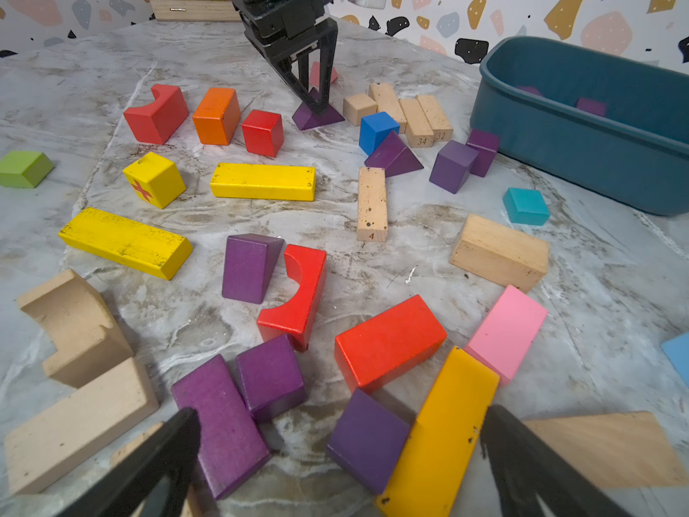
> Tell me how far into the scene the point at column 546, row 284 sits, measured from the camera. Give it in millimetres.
226 millimetres
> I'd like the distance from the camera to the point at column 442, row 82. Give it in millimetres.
424 millimetres
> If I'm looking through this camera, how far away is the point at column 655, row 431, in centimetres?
14.7 centimetres
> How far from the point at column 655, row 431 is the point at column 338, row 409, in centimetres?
16.1 centimetres
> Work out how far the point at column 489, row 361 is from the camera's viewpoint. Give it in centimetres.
17.3 centimetres
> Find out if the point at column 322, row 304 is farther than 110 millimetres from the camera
yes
